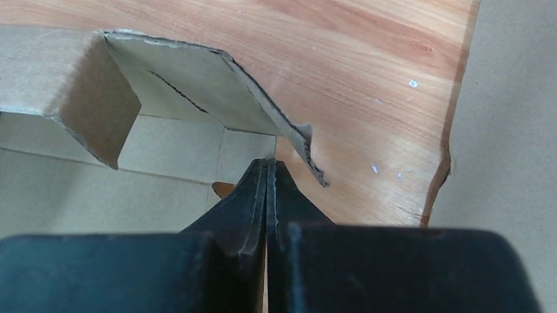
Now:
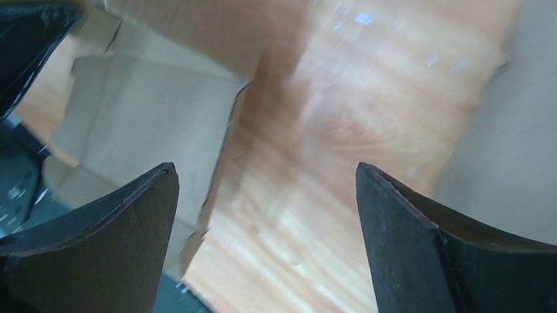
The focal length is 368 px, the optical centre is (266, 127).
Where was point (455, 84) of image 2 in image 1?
[402, 192]
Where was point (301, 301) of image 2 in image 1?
out of view
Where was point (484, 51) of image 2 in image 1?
[425, 156]
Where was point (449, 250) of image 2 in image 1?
on the gripper
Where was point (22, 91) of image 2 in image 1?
moved
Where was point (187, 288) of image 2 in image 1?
out of view
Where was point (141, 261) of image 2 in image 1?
on the gripper
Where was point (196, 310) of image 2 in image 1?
out of view
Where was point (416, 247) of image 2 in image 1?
on the gripper
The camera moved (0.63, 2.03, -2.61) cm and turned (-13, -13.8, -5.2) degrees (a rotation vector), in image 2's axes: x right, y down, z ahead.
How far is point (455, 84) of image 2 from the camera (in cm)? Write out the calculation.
Match in image 1: (402, 192)
Lens distortion: small
Without the rotation = (402, 192) rotated by (13, 13.8, 5.2) degrees = (507, 128)
Parallax in x = 507 - 455 = 52 px
Pixels from centre = 507 - 266 = 241 px
Depth = (focal length × move right - pixels from centre × move ahead) / parallax = (368 × 0.63 - 241 × (-2.61)) / 52 = (231.84 - (-629.01)) / 52 = 860.85 / 52 = 16.6 cm
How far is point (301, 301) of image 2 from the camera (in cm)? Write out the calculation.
Match in image 1: out of view, so can't triangulate
Estimated depth ≈ 22.1 cm
